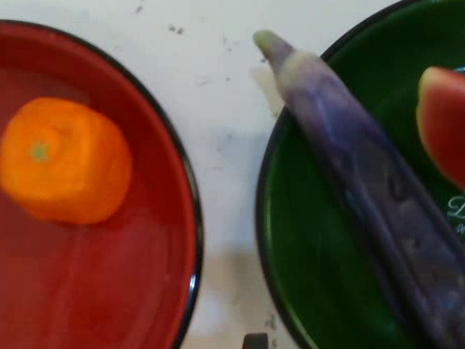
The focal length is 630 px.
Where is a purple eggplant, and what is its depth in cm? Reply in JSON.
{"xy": [405, 229], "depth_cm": 29.3}
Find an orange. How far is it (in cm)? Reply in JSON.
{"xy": [66, 160], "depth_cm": 31.3}
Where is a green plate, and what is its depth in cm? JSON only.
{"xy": [311, 334], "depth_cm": 31.2}
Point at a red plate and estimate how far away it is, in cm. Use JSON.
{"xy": [62, 334], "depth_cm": 35.3}
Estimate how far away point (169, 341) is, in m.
0.318
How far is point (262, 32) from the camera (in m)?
0.353
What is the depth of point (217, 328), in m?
0.346
